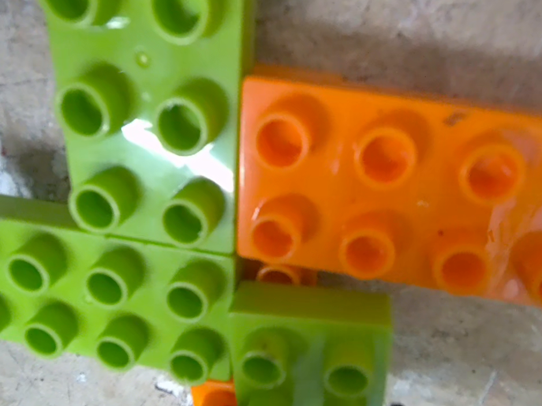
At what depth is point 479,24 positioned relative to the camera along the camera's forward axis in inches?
2.71

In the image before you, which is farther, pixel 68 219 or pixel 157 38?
pixel 68 219

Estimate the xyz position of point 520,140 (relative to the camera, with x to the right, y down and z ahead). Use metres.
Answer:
(0.038, -0.009, 0.056)

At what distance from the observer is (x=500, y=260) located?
0.210 feet

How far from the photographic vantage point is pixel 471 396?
103 millimetres

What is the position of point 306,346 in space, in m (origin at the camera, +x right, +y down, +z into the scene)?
(0.007, 0.026, 0.076)

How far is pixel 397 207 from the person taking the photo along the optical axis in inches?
2.54

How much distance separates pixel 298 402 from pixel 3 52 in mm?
95

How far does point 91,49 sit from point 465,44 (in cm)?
6.6

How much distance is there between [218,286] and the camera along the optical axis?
0.259 ft

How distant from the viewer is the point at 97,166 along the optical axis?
74 millimetres

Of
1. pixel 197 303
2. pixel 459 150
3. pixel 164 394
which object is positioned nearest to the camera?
pixel 459 150

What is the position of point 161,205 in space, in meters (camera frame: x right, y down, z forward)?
(-0.020, 0.000, 0.075)

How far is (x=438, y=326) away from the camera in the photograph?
0.096m

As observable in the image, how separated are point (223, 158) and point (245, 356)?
0.116 feet

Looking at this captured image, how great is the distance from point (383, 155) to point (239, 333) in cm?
4.3

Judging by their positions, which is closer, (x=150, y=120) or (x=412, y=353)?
(x=150, y=120)

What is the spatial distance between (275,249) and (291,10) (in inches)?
1.67

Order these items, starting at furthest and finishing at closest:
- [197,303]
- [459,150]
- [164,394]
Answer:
[164,394]
[197,303]
[459,150]

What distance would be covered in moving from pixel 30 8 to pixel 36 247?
4.6 cm

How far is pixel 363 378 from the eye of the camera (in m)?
0.074

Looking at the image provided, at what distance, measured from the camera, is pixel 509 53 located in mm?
70

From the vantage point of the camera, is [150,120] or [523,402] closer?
[150,120]
